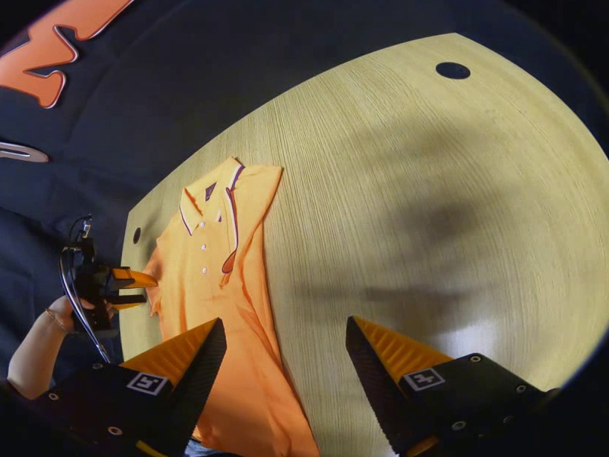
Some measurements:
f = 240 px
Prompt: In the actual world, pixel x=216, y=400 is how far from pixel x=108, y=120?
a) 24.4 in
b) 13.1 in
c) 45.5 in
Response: a) 24.4 in

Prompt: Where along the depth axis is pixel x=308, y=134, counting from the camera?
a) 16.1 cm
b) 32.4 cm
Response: b) 32.4 cm

